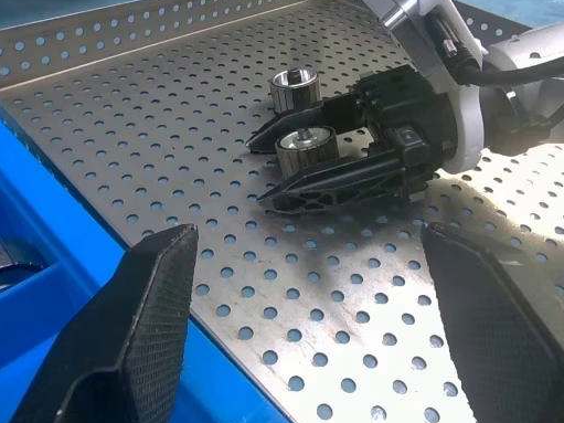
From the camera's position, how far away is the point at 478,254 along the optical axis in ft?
0.267

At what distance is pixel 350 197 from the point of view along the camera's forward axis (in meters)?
0.226

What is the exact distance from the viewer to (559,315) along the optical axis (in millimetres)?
67

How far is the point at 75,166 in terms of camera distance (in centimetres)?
25.4

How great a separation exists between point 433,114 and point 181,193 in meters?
0.141

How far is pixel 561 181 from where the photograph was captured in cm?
27.9

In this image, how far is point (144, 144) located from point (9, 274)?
0.457ft

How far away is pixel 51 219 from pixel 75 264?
1.9 cm

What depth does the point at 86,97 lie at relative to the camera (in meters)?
0.306

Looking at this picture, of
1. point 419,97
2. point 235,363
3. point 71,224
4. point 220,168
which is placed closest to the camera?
point 71,224

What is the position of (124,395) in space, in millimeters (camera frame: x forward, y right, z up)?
(60, -22, -26)

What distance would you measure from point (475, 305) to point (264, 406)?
0.055m

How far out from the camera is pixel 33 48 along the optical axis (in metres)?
0.300

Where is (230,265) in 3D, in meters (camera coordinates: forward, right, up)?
(0.208, -0.025, -0.026)

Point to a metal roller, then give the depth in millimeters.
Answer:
(305, 143), 241 millimeters

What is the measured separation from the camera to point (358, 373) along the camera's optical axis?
0.577ft

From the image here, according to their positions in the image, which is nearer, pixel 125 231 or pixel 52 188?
pixel 52 188

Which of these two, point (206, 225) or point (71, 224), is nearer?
point (71, 224)
